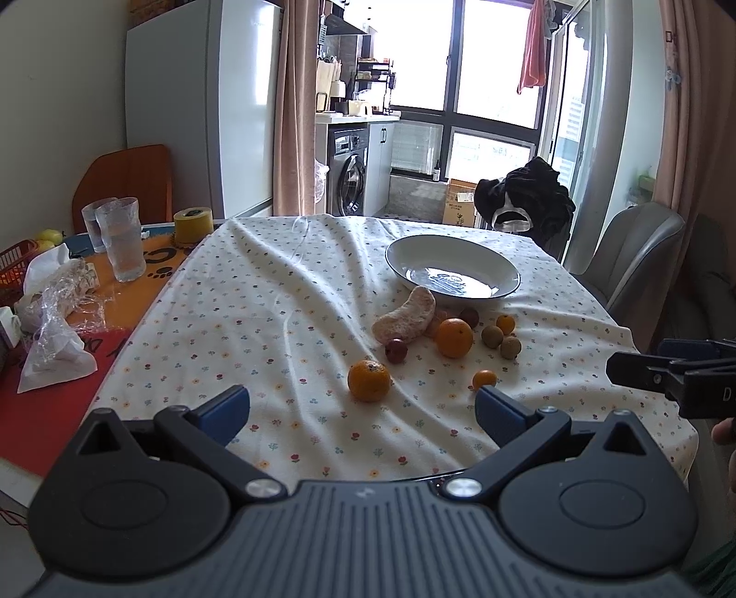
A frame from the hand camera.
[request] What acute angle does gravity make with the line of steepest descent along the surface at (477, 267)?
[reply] 64 degrees
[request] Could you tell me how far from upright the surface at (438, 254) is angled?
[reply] 59 degrees
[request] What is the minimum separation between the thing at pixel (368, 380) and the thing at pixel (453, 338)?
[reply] 9 cm
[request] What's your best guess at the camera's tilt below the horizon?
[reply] 33 degrees
